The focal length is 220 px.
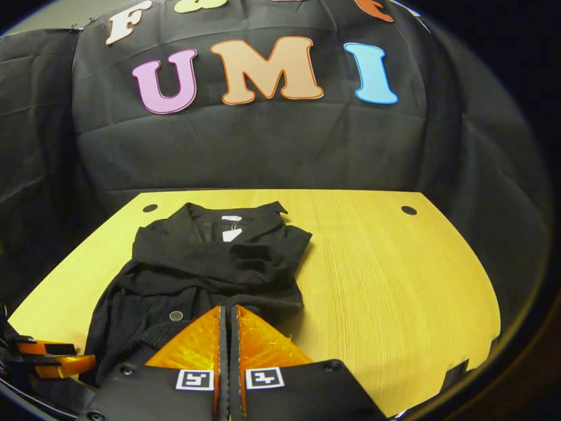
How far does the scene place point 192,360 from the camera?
67 millimetres

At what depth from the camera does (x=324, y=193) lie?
2.380ft

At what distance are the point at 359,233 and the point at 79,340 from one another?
0.62 m

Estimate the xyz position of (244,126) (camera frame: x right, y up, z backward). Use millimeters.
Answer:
(-109, 343, -743)

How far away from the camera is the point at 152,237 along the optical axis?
1.458 feet

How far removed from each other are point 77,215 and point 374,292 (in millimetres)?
1260

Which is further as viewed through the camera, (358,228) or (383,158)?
(383,158)

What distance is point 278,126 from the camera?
73.8 centimetres

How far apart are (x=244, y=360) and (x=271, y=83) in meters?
0.82

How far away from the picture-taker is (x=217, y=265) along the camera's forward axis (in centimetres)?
33.3

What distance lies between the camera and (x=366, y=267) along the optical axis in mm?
399

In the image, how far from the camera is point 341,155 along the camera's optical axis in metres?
0.77

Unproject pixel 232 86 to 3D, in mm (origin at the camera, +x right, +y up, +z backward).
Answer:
(-132, 507, -669)

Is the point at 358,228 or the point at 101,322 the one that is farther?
the point at 358,228

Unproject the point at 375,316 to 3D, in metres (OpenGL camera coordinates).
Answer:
(0.162, -0.175, -0.290)

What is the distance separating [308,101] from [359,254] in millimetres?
583

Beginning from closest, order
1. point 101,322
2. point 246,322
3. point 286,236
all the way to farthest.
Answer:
point 246,322, point 101,322, point 286,236

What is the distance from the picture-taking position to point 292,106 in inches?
27.63

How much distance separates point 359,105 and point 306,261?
64.2 centimetres

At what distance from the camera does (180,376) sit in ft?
0.17

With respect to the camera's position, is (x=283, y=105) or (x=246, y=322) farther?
(x=283, y=105)

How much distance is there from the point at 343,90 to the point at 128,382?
87.3cm

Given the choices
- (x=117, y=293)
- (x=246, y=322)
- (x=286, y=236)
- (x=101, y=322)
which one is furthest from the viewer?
(x=286, y=236)
